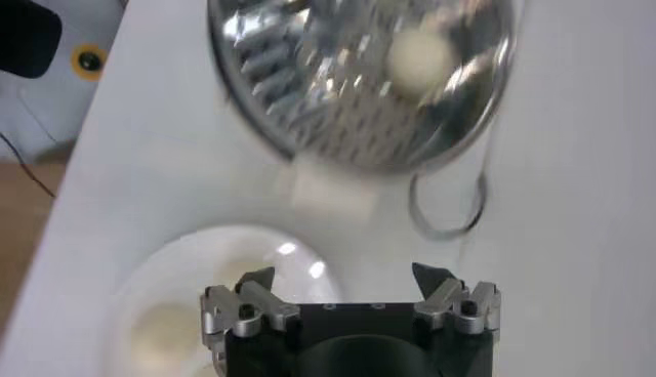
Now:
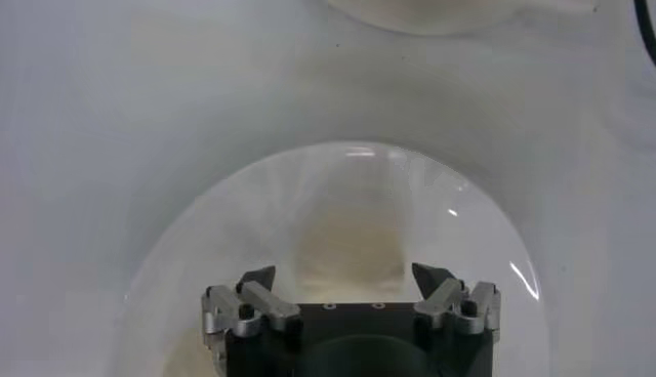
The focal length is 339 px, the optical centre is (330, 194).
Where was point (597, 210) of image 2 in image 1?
[389, 279]
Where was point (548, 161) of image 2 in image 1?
[365, 248]
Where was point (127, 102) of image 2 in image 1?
[140, 184]
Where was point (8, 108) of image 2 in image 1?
[77, 177]
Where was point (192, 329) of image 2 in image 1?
[149, 309]
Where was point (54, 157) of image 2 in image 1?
[94, 206]
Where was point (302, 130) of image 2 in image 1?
[232, 212]
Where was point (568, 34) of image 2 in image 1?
[388, 183]
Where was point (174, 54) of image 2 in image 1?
[171, 163]
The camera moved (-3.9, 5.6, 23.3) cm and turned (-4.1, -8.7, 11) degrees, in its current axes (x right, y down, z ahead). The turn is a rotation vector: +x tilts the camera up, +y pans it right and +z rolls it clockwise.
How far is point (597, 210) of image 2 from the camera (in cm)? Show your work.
In image 1: (389, 279)
Lens distortion: small
Without the rotation = (389, 279) rotated by (4.1, 8.7, -11) degrees = (456, 239)
Parallax in x = 456 - 597 = -141 px
Pixels from centre = 456 - 330 = 126 px
Depth = (focal length * move right - pixels from centre * move ahead) / parallax = (339 * (-3.9) - 126 * 23.3) / (-141) = (-1322.1 - 2935.8) / (-141) = -4257.9 / (-141) = 30.2 cm
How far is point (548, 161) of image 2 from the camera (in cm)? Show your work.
In image 1: (365, 248)
Lens distortion: small
Without the rotation = (365, 248) rotated by (4.1, 8.7, -11) degrees = (425, 212)
Parallax in x = 425 - 548 = -123 px
Pixels from centre = 425 - 330 = 95 px
Depth = (focal length * move right - pixels from centre * move ahead) / parallax = (339 * (-3.9) - 95 * 23.3) / (-123) = (-1322.1 - 2213.5) / (-123) = -3535.6 / (-123) = 28.7 cm
